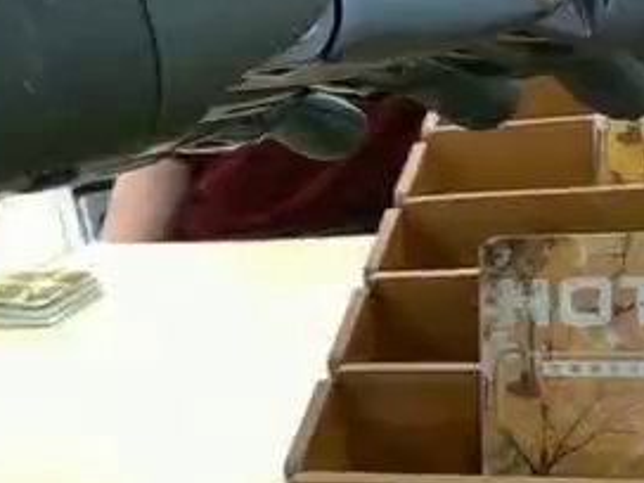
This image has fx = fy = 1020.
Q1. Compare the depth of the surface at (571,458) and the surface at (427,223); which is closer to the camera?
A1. surface at (571,458)

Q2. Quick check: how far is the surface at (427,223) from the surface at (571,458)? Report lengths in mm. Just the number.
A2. 72

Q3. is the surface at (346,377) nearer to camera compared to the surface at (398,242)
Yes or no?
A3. Yes.

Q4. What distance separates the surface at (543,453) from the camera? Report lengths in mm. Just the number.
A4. 170

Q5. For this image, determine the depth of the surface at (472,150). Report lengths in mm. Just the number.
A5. 239

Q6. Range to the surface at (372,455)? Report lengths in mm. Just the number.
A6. 189

